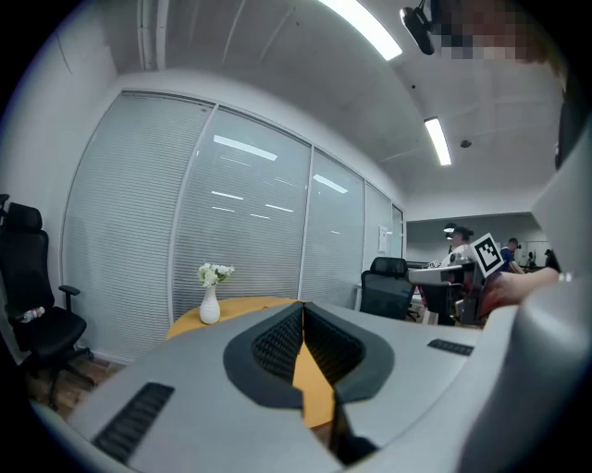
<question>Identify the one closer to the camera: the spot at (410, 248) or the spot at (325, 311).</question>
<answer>The spot at (325, 311)</answer>
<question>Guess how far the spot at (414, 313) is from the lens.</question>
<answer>191.6 centimeters</answer>
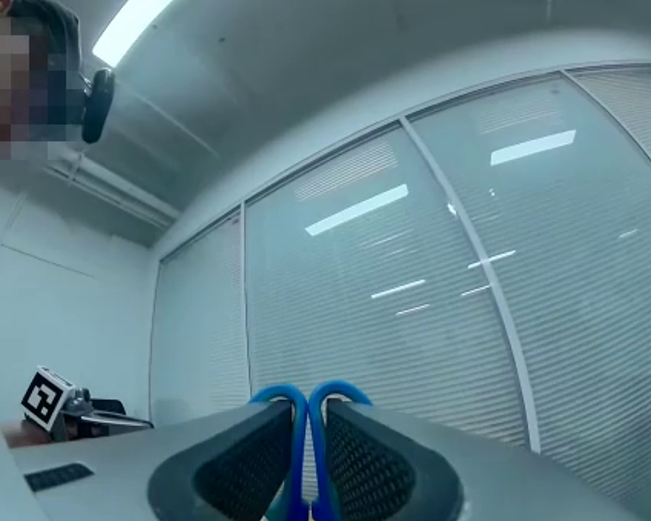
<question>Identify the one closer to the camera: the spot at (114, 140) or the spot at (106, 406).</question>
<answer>The spot at (106, 406)</answer>
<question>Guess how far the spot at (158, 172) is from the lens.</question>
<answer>219.0 centimeters</answer>
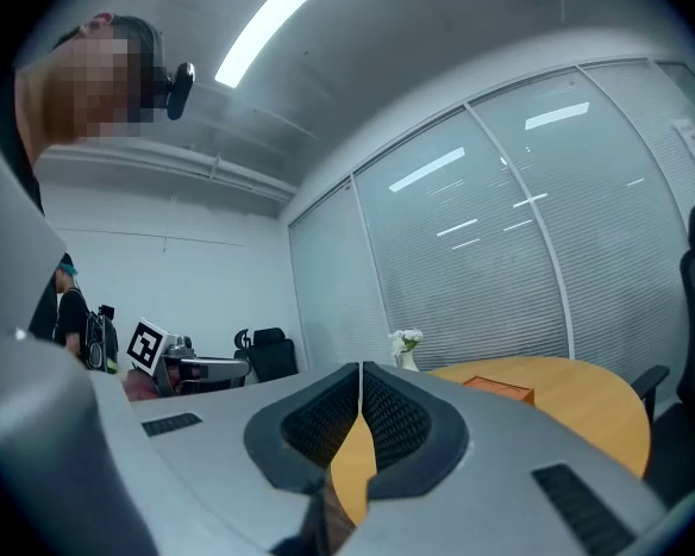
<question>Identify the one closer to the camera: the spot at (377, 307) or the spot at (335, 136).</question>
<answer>The spot at (377, 307)</answer>
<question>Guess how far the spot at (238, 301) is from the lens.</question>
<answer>176.0 centimeters</answer>
